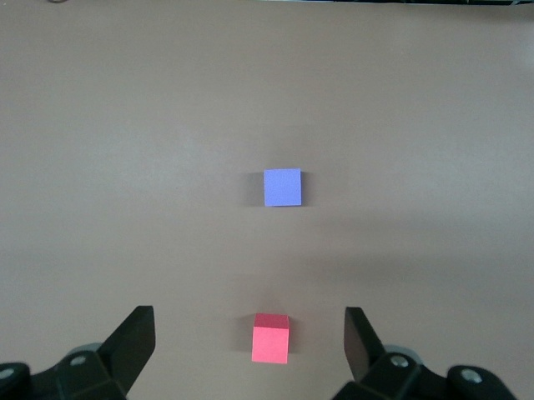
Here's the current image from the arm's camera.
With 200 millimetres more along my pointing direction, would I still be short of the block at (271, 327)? Yes
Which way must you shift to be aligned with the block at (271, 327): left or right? right
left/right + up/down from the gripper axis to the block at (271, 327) Right by 13 millimetres, then down by 183 millimetres
